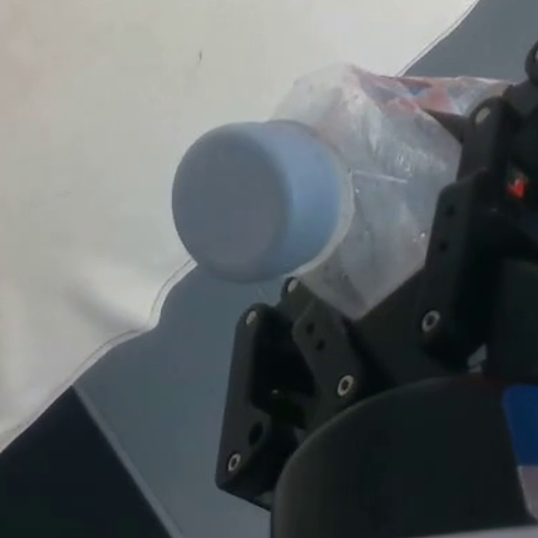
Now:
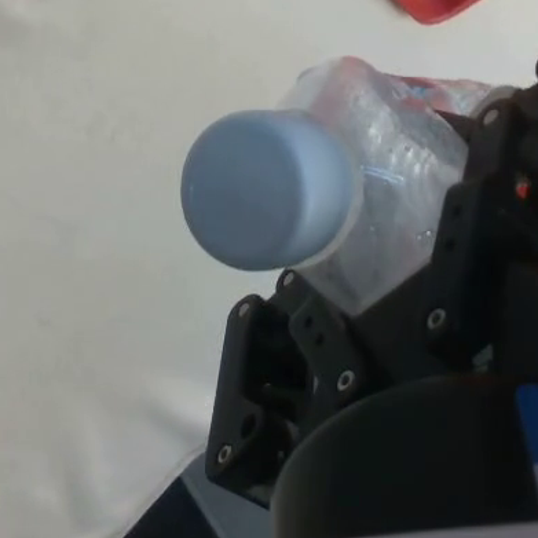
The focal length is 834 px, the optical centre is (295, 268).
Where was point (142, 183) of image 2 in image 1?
[115, 34]
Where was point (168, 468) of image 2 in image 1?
[82, 359]
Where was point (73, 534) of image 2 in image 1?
out of view
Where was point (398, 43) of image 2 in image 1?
out of view
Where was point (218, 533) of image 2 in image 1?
[102, 426]
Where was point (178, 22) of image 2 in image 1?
out of view
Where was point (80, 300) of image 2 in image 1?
[27, 167]
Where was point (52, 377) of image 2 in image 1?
out of view
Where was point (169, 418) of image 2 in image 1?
[94, 306]
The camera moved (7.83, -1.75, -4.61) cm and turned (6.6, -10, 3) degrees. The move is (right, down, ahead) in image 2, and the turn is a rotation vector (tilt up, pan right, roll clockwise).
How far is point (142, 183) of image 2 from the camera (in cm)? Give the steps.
Same point in image 1: (115, 34)
Lens distortion: small
Corrected for the turn = (115, 34) rotated by (-6.6, 10, -3) degrees = (257, 145)
Shift in x = 257 − 142 = 115 px
Pixels from centre = 257 − 295 = -38 px
Depth = (focal length × move right − pixels from centre × move ahead) / shift = (834 × 7.83 − (-38) × (-4.61)) / 115 = (6530.22 − 175.18) / 115 = 6355.04 / 115 = 55.3 cm
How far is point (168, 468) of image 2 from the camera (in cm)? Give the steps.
Same point in image 1: (82, 359)
Lens distortion: small
Corrected for the turn = (82, 359) rotated by (-6.6, 10, -3) degrees = (237, 461)
Shift in x = 237 − 168 = 69 px
Pixels from centre = 237 − 295 = -58 px
Depth = (focal length × move right − pixels from centre × move ahead) / shift = (834 × 7.83 − (-58) × (-4.61)) / 69 = (6530.22 − 267.38) / 69 = 6262.84 / 69 = 90.8 cm
